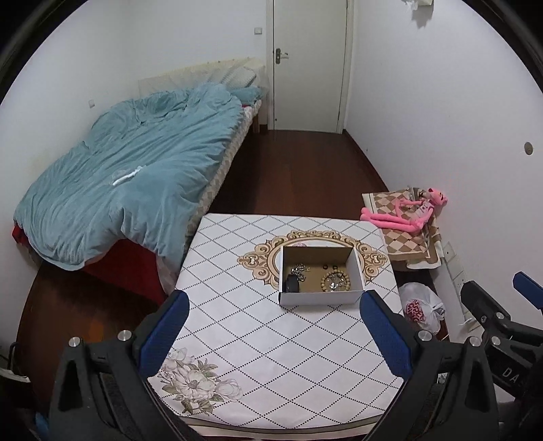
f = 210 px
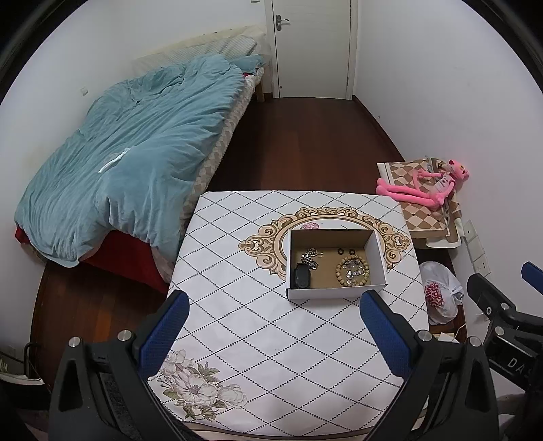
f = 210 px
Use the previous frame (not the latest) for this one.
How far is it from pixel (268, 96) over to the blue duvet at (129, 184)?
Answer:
2.119 metres.
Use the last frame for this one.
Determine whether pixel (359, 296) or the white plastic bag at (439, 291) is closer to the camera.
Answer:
Pixel (359, 296).
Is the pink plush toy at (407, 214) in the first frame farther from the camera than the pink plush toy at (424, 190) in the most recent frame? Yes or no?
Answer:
Yes.
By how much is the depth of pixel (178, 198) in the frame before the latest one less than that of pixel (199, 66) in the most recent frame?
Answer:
0.658 metres.
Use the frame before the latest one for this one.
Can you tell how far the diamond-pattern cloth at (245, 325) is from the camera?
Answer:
0.415 metres.
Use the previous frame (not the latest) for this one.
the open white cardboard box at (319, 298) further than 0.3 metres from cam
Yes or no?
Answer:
Yes.
